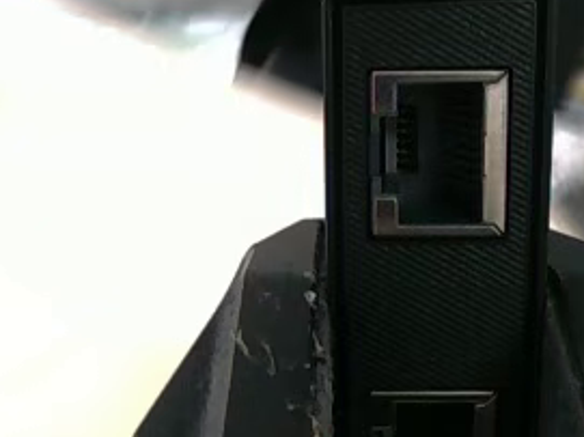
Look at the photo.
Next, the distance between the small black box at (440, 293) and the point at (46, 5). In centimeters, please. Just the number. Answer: 71.7
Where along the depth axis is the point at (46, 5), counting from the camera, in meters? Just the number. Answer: 0.731
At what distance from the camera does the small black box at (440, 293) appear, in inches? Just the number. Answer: 3.0
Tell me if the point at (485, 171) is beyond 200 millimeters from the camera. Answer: No.
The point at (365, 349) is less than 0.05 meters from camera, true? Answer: No.
